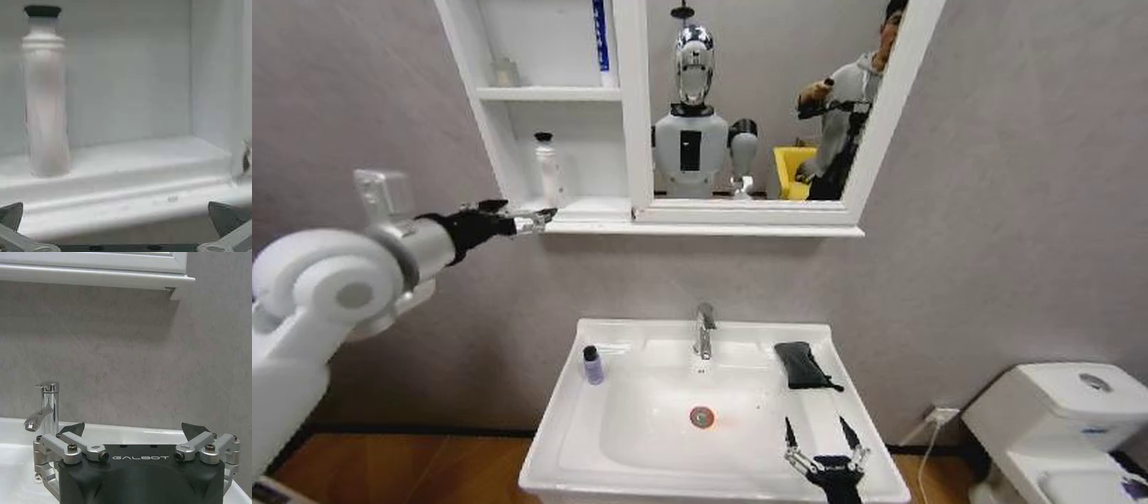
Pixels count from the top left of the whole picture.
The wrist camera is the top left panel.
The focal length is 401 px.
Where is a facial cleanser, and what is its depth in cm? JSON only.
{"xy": [45, 91], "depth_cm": 34.3}
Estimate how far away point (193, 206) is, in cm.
36.0
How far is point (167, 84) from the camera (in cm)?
46.4
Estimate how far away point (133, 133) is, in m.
0.465
